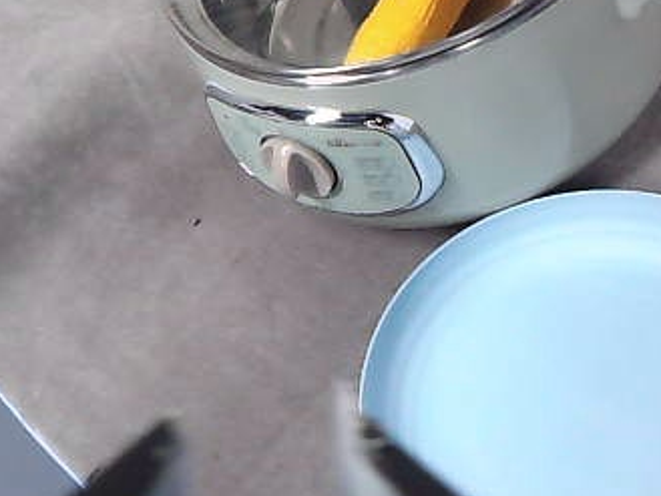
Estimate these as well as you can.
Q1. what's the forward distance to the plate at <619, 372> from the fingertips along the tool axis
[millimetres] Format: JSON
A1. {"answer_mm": 239}

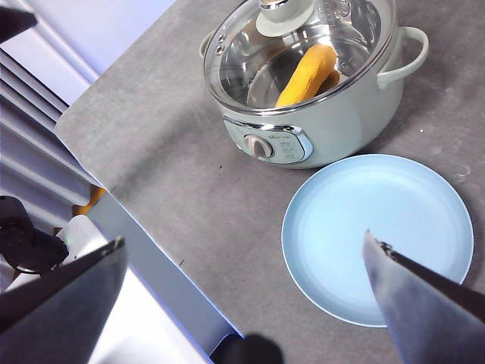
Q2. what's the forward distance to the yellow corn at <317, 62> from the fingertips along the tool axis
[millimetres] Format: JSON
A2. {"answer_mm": 363}

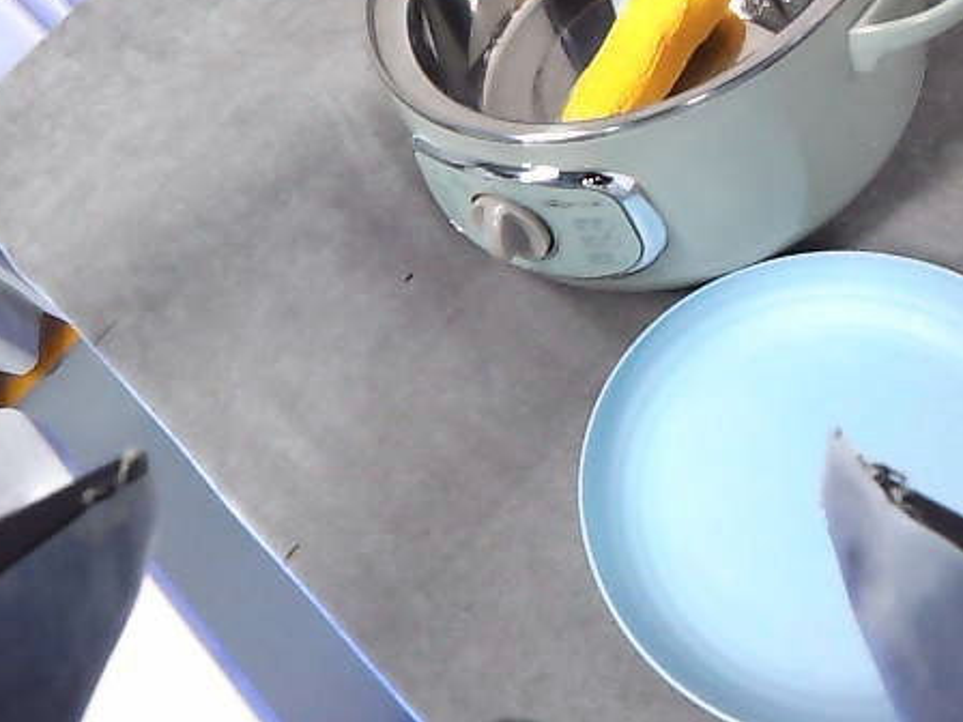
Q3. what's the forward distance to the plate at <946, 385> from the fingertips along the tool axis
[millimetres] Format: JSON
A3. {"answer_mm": 242}

